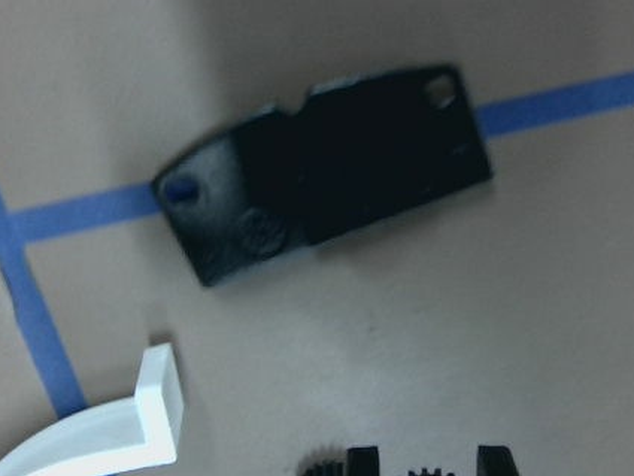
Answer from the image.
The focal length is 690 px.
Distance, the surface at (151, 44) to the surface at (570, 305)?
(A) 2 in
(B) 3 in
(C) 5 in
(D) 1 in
C
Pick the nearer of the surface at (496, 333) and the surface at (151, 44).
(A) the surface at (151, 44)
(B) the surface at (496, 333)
A
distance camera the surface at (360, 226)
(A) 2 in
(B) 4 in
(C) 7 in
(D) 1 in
C
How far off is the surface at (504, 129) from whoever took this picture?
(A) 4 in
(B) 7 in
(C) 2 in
B
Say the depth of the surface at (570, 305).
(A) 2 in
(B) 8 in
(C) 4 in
B
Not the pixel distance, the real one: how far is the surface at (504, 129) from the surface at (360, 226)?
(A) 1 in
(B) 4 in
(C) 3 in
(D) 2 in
D
